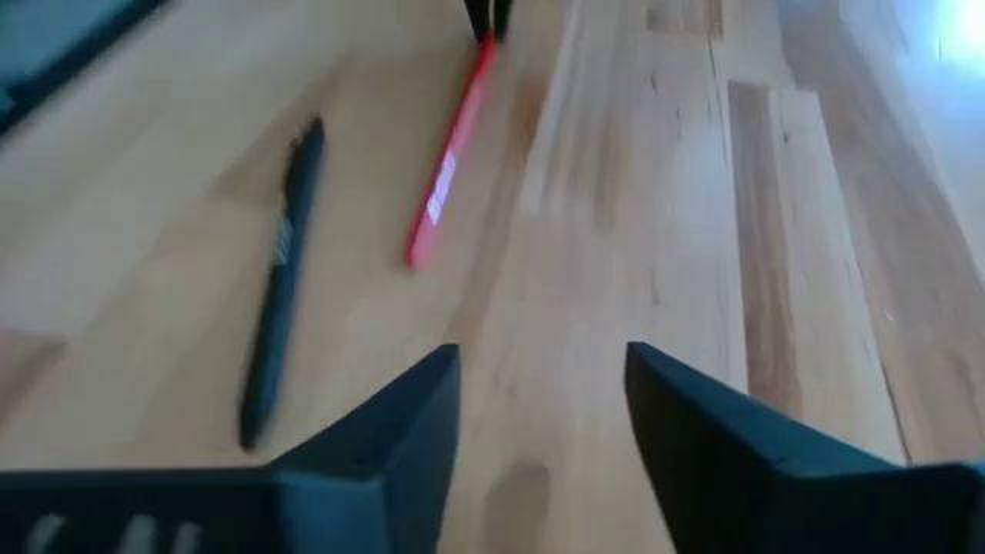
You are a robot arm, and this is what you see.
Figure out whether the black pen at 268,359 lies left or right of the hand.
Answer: left
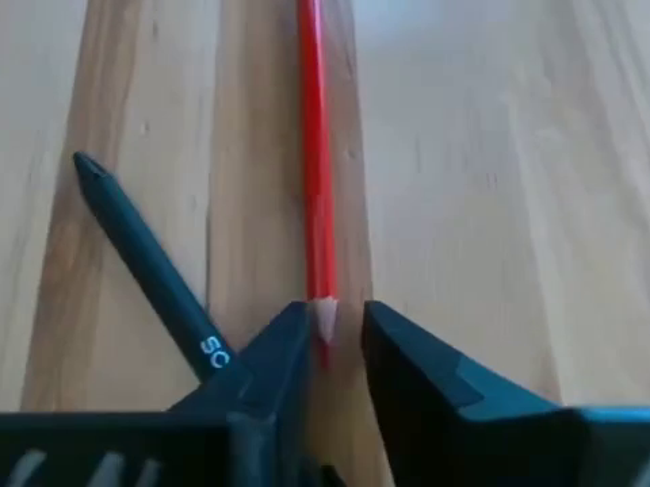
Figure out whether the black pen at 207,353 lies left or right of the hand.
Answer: left
